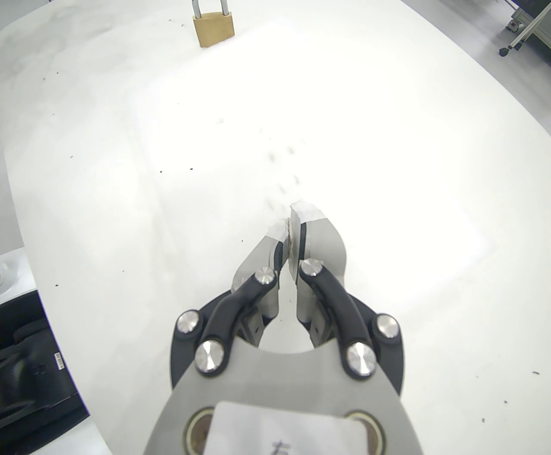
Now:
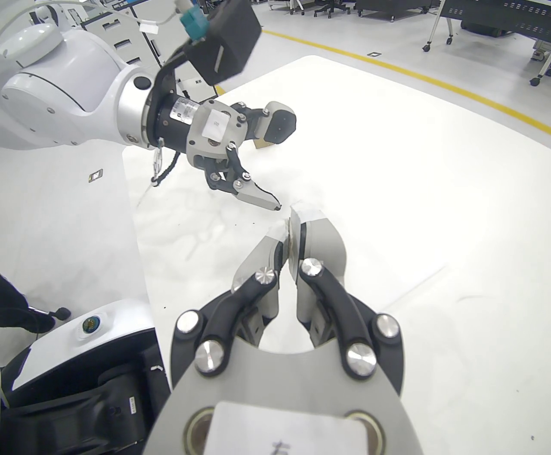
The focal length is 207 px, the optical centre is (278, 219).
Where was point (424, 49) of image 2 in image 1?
out of view
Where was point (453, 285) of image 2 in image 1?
[437, 268]
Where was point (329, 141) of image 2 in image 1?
[311, 54]
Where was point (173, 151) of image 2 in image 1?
[70, 35]
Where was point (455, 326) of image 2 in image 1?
[433, 314]
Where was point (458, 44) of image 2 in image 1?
out of view
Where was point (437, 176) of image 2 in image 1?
[436, 129]
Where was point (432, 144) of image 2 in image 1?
[434, 86]
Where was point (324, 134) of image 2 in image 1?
[305, 41]
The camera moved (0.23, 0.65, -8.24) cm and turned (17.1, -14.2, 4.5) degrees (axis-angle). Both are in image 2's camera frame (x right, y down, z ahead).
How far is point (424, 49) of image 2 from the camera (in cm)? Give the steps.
In image 1: out of view, so can't triangulate
Estimated depth ≈ 211.8 cm
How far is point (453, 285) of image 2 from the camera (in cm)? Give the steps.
In image 1: (437, 268)
Lens distortion: too large to triangulate
Estimated depth ≈ 19.9 cm
